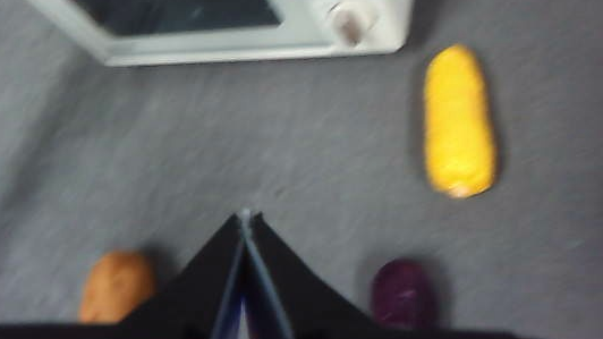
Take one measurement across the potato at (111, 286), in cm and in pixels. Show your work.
Real size: about 6.1 cm
Opposite edges: (84, 286), (155, 286)
Size in pixels = 155 - 84 = 71 px
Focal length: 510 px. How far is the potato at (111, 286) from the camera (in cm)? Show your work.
Depth = focal length * real size / size in pixels = 510 * 6.1 / 71 = 43.8 cm
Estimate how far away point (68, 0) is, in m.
0.529
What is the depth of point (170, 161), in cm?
54.4
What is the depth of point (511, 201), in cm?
37.9
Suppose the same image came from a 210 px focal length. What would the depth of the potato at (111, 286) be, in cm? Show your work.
Depth = focal length * real size / size in pixels = 210 * 6.1 / 71 = 18.0 cm
